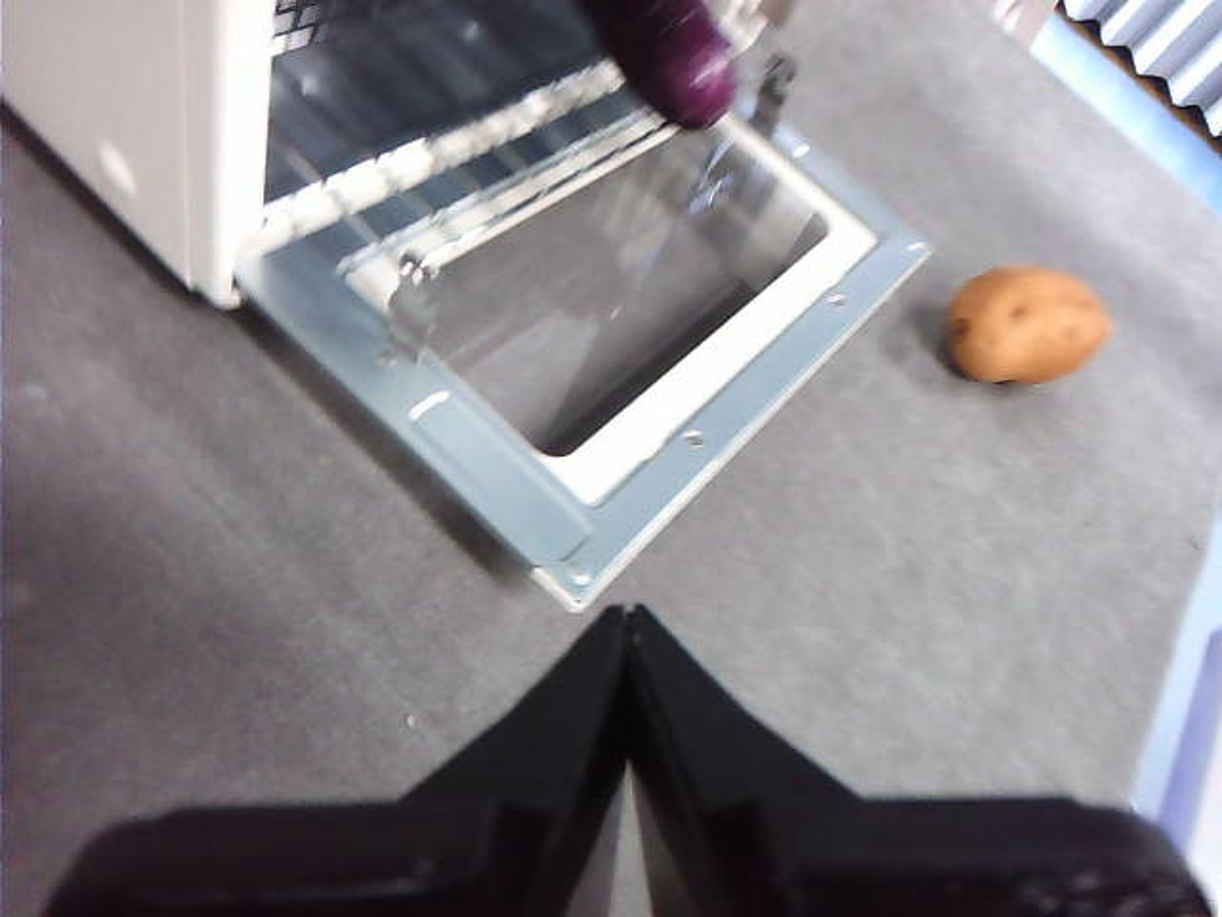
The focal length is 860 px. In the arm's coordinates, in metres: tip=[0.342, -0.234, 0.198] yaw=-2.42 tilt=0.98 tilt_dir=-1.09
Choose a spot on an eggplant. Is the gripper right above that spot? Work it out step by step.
Eggplant: at (669, 46)
Going straight down, the gripper lands at: (429, 866)
Gap right in the image ~ 0.035 m
Gap up in the image ~ 0.257 m
Image right, in the arm's axes = (cos(yaw), sin(yaw)) = (cos(-2.42), sin(-2.42)) = (-0.751, -0.661)
Image up, in the arm's axes = (-sin(yaw), cos(yaw)) = (0.661, -0.751)
Move = gap right * image right + gap up * image up = 0.035 * (-0.751, -0.661) + 0.257 * (0.661, -0.751) = (0.144, -0.216) m
Target = tip + move = (0.342, -0.234) + (0.144, -0.216) = (0.486, -0.450) m
Distance to move = sqrt(0.144**2 + (-0.216)**2) = 0.260 m
Lined up (within 0.02 m)? 0.260 >= 0.02, so no
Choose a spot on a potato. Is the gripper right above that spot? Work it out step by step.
Potato: at (1024, 323)
Going straight down, the gripper lands at: (429, 866)
Gap right in the image ~ 0.263 m
Gap up in the image ~ 0.260 m
Image right, in the arm's axes = (cos(yaw), sin(yaw)) = (cos(-2.42), sin(-2.42)) = (-0.751, -0.661)
Image up, in the arm's axes = (-sin(yaw), cos(yaw)) = (0.661, -0.751)
Move = gap right * image right + gap up * image up = 0.263 * (-0.751, -0.661) + 0.260 * (0.661, -0.751) = (-0.026, -0.369) m
Target = tip + move = (0.342, -0.234) + (-0.026, -0.369) = (0.316, -0.603) m
Distance to move = sqrt((-0.026)**2 + (-0.369)**2) = 0.370 m
Lined up (within 0.02 m)? 0.370 >= 0.02, so no
